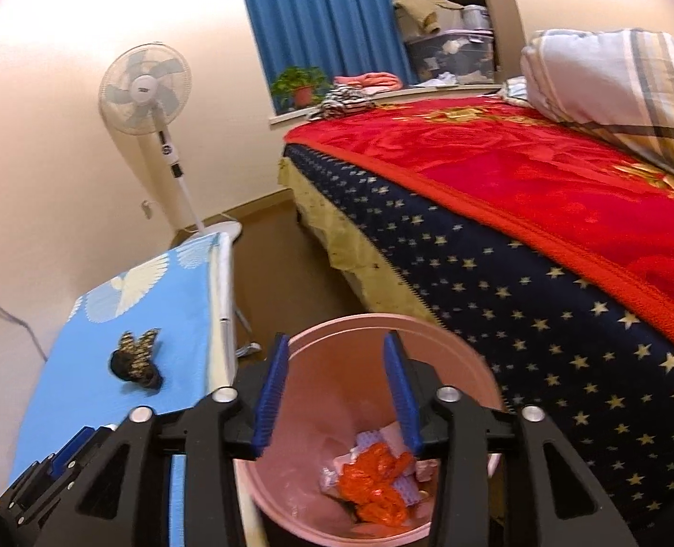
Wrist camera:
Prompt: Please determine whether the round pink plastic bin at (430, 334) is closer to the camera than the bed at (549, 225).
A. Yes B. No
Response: B

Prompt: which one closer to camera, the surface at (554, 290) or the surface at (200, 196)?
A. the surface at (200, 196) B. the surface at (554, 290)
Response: B

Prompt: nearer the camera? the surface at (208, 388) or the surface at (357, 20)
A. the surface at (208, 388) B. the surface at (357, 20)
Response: A

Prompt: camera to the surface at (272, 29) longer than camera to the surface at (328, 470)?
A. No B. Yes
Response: B

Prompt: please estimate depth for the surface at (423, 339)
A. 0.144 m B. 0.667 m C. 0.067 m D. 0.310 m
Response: D

